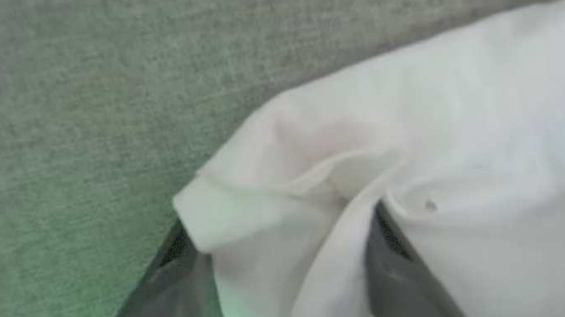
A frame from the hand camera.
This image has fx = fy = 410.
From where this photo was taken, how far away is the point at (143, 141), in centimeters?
10.1 centimeters
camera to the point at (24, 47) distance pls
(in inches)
3.8 inches
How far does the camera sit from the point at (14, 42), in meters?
0.097 meters
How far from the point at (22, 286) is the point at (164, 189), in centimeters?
4.9 centimeters
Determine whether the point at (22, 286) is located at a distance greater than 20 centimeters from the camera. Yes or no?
no
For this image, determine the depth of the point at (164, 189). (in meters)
0.103 meters
